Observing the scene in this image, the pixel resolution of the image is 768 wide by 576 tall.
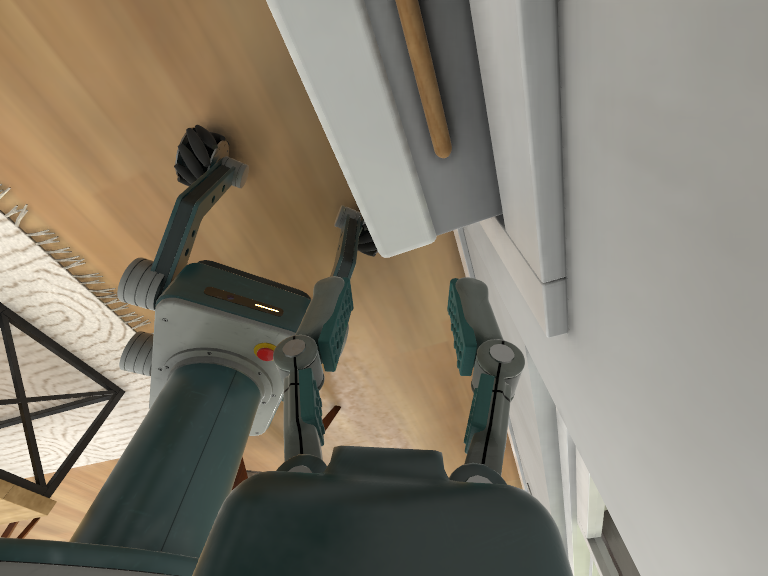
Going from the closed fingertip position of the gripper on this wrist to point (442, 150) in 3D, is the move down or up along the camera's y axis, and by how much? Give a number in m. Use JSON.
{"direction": "up", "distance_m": 0.105}

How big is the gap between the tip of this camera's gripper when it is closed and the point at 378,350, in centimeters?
118.1

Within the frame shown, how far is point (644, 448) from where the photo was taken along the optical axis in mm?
175

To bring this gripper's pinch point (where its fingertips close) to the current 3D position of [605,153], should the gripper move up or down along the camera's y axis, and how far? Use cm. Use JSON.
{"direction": "up", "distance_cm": 6.1}

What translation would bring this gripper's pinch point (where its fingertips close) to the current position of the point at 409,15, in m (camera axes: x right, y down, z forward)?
(0.009, -0.162, 0.063)

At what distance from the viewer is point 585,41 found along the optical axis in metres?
0.119

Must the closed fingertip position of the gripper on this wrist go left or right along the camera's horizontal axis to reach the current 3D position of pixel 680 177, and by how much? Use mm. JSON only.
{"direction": "right", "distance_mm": 82}

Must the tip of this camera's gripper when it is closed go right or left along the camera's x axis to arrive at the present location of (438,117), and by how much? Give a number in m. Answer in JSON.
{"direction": "right", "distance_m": 0.031}

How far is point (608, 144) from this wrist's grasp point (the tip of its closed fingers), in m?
0.102

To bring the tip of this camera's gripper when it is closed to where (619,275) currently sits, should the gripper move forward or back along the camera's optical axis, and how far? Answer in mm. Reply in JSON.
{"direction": "forward", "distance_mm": 26}

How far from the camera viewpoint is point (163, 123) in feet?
2.538

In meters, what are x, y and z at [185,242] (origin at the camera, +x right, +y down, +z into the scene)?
(-0.370, -0.085, 0.603)

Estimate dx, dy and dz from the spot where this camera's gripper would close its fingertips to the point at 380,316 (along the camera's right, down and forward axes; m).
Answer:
(-0.018, 0.095, 1.047)

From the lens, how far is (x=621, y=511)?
0.249 metres

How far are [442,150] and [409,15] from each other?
0.255 ft

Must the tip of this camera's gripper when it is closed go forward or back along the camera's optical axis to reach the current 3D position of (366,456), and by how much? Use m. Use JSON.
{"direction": "back", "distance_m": 0.058}

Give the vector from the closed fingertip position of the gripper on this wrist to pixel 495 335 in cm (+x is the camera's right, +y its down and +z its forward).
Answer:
(2.8, 0.7, -2.2)

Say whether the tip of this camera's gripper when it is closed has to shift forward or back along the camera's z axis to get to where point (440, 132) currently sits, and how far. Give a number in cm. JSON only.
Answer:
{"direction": "forward", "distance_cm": 10.1}
